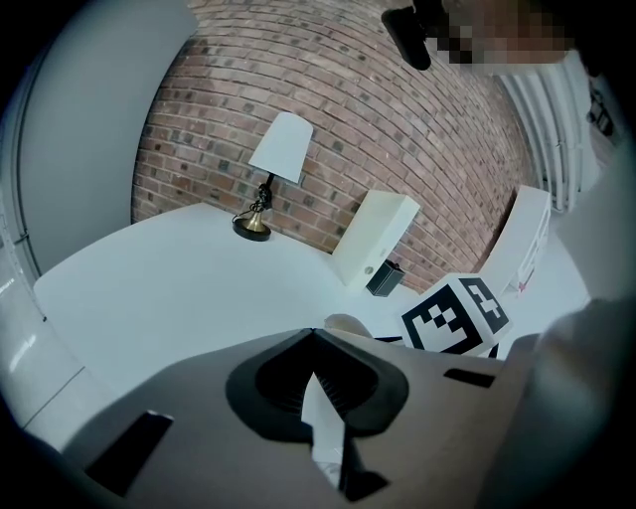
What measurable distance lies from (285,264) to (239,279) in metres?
0.155

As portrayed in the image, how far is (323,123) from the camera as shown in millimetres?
454

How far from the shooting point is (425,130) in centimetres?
47.0

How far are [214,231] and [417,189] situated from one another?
838mm

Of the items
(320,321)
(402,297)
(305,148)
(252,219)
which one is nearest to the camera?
(320,321)

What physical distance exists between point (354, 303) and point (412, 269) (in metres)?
0.608

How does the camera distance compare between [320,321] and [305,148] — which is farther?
[305,148]

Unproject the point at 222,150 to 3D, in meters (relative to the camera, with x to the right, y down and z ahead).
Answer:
(-0.363, -0.397, 0.453)

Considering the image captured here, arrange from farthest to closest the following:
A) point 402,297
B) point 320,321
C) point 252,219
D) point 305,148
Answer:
point 402,297
point 252,219
point 305,148
point 320,321

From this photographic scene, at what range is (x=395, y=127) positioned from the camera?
0.468 meters

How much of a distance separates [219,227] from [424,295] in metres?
0.527

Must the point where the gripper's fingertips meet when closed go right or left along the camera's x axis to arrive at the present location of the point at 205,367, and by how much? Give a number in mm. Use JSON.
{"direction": "left", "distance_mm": 57}

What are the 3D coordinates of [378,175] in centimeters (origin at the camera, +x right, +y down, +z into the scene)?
(25.5, -32.6, 55.7)

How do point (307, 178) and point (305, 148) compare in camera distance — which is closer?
point (305, 148)

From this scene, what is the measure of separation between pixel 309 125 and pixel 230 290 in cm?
47.4

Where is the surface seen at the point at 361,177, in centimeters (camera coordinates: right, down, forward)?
(18.1, -30.9, 55.7)

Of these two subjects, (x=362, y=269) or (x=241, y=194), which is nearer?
(x=362, y=269)

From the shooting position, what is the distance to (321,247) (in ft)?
2.218

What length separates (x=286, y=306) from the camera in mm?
291

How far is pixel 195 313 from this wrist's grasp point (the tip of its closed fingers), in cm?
20.6

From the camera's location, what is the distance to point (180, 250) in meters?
0.263

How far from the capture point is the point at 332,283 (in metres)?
0.456

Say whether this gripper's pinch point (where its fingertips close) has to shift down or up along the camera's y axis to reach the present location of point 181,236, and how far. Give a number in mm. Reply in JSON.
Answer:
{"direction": "up", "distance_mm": 97}

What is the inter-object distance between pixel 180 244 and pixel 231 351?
34.9 centimetres

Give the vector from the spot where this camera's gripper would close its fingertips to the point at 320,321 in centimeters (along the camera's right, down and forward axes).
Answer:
(0.0, 8.8, 18.5)

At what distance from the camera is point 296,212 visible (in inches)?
23.48

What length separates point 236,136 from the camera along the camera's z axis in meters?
0.439
